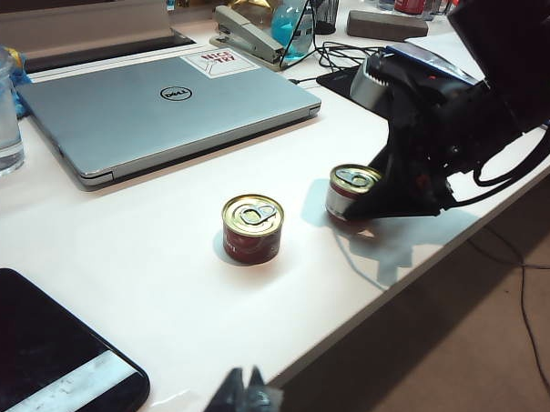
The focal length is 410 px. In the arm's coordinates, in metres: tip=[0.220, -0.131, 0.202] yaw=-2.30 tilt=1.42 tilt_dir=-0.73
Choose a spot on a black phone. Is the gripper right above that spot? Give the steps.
Black phone: pixel (41, 365)
Where the gripper would land: below the image
Gap right in the image ≈ -0.145 m
Gap up in the image ≈ 0.100 m
Image right, in the arm's axes = (cos(yaw), sin(yaw)) = (cos(-2.30), sin(-2.30)) = (-0.666, -0.746)
Image up, in the arm's axes = (-sin(yaw), cos(yaw)) = (0.746, -0.666)
Move = gap right * image right + gap up * image up = -0.145 * (-0.666, -0.746) + 0.100 * (0.746, -0.666) = (0.171, 0.042) m
Target = tip + move = (0.220, -0.131) + (0.171, 0.042) = (0.391, -0.089) m
Distance to move = sqrt(0.171^2 + 0.042^2) = 0.176 m
Lined up (within 0.02 m)? 0.176 >= 0.02, so no
